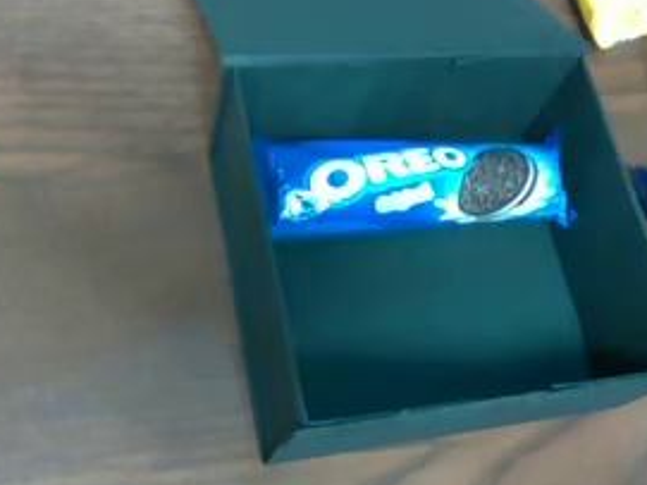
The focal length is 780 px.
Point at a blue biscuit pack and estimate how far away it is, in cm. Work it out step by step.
Position in the image: (354, 185)
Edges: (416, 143), (417, 229)
Apparent span = √((417 - 416)² + (229 - 143)²) = 86 px
Actual span ≈ 4.6 cm
Distance = focal length · actual span / apparent span = 780 · 4.6 / 86 = 41.7 cm
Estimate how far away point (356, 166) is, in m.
0.41
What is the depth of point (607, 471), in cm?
41.8
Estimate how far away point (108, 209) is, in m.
0.42
